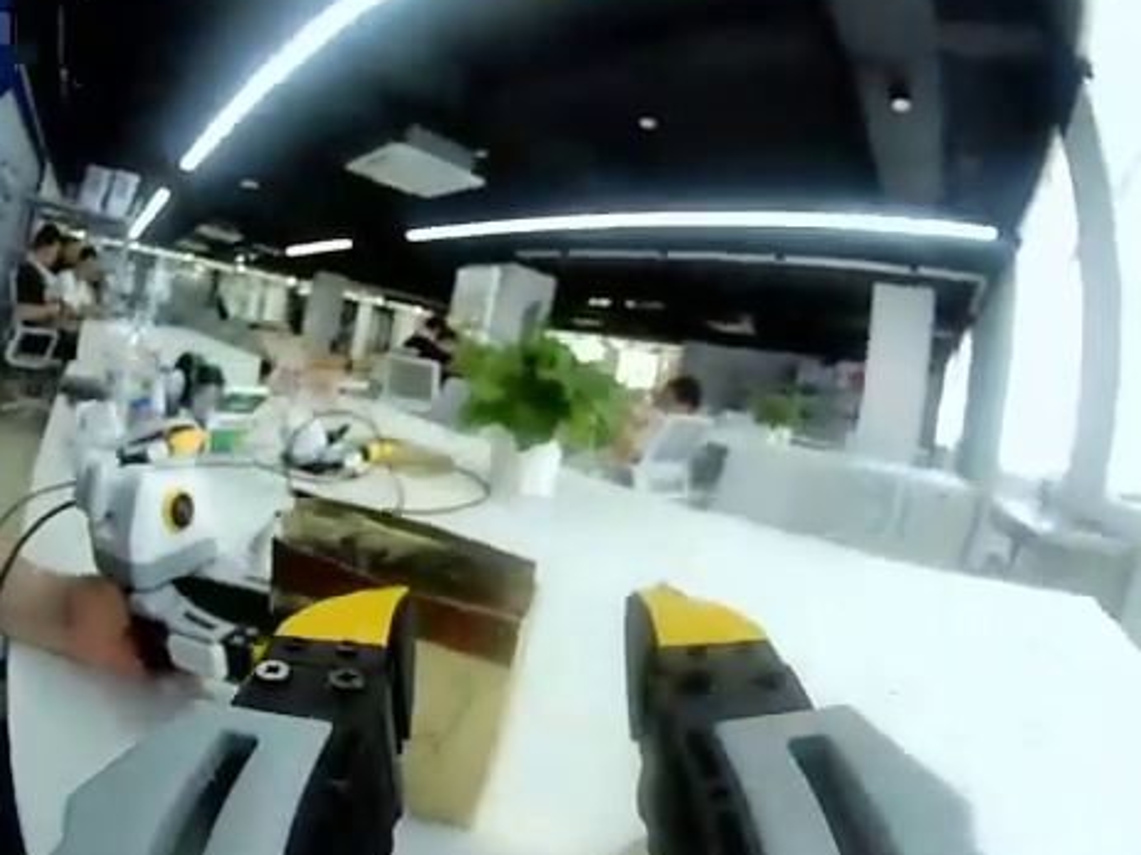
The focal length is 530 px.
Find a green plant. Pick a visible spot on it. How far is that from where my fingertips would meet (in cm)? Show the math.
Where the fingertips would meet: pixel (556, 572), depth ~ 12.8 cm
Green plant: pixel (533, 390), depth ~ 95.5 cm
Ahead = object depth - fingertip depth = 95.5 - 12.8 = 82.7 cm
Right of the fingertips ~ 2.6 cm
Down from the fingertips ~ 0.2 cm
Distance = sqrt(ahead**2 + right**2 + down**2) = sqrt(82.7**2 + 2.6**2 + 0.2**2) = 82.7 cm
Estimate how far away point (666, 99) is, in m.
2.923
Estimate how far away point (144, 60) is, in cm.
285.2
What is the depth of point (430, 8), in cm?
245.3
